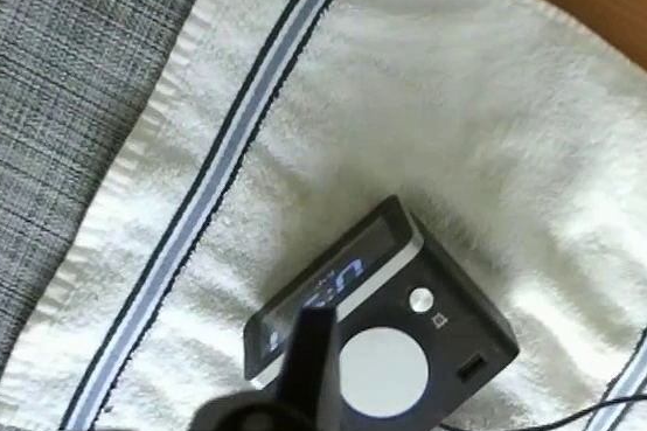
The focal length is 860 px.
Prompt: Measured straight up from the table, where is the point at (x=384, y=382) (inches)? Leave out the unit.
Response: 2.8

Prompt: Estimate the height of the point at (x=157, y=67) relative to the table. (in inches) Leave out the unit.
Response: 0.0

